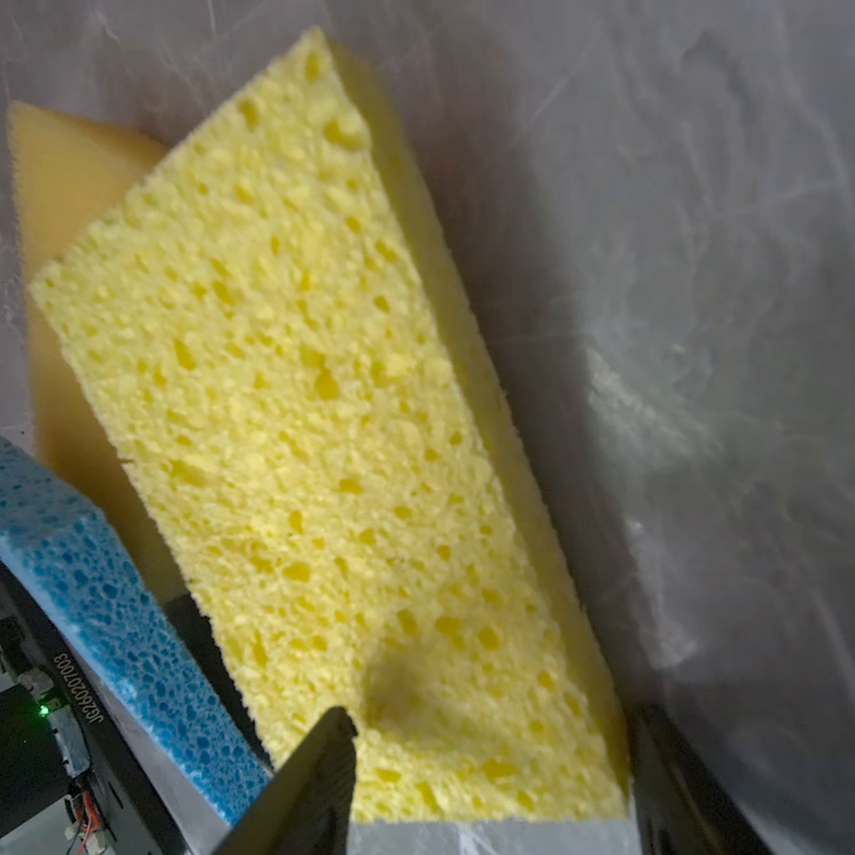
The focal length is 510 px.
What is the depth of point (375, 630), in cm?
9.1
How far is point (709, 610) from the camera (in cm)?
8.6
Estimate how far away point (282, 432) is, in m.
0.084
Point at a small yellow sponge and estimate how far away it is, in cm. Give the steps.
Location: (258, 311)
Edges: (183, 143), (520, 816)
Size in the image = √((520 − 183)² + (816 − 143)²) = 753 px
True size ≈ 11.6 cm
Depth = focal length × true size ÷ size in the image = 510 × 11.6 ÷ 753 = 7.9 cm
